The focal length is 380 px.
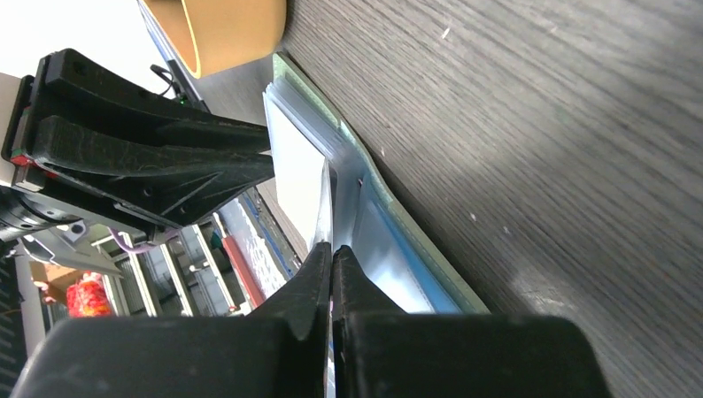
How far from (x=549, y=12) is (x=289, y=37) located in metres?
0.13

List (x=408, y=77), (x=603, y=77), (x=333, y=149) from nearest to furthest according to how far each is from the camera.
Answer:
(x=603, y=77) < (x=408, y=77) < (x=333, y=149)

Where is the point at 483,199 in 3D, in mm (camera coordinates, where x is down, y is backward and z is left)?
(0, -106, -36)

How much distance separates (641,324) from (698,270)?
0.02 m

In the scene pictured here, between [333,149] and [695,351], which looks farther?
[333,149]

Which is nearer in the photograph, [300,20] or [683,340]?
[683,340]

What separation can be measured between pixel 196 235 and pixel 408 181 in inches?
174.47

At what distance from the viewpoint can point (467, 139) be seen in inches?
4.02

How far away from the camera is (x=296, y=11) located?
0.16 m

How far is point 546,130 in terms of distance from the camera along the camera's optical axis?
0.08m

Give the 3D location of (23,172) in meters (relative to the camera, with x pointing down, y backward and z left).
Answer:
(-0.012, -0.167, 0.149)

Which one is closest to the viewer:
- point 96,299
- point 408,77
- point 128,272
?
point 408,77

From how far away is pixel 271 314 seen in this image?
7.9 cm

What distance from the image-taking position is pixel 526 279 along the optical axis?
0.10m

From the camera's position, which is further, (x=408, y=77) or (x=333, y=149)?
(x=333, y=149)

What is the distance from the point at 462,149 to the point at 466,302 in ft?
0.17

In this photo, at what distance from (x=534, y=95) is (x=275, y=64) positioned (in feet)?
0.47

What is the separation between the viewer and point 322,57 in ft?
0.50

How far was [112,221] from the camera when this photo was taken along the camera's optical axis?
0.21 metres

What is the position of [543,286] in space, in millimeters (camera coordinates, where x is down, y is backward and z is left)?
(22, -99, -49)

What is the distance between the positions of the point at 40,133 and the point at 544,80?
0.661 feet

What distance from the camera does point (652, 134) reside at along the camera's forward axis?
0.06 m

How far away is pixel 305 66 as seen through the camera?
172 mm
